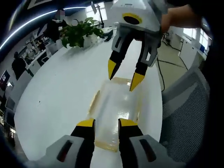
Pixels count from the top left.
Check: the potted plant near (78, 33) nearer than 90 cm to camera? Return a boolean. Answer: true
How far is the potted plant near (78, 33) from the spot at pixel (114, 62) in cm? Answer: Somewhere around 50.5 cm.
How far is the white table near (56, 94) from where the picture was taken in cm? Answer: Maybe 29.6 cm.
